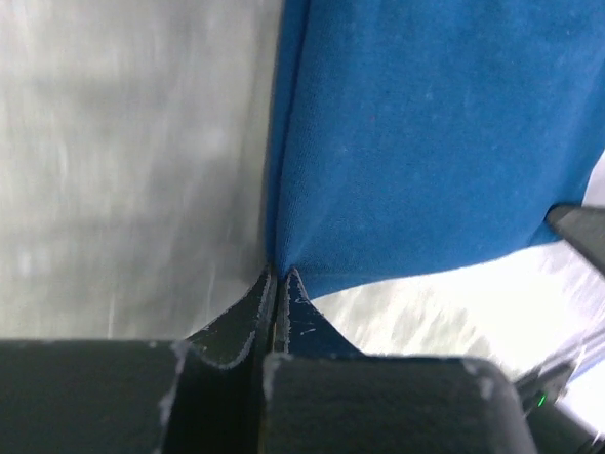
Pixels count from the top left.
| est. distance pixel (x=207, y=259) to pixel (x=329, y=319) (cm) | 7.7 |
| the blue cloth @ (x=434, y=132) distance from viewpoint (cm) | 16.6 |
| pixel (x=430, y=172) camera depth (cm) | 17.6 |
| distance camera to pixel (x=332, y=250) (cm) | 16.3 |
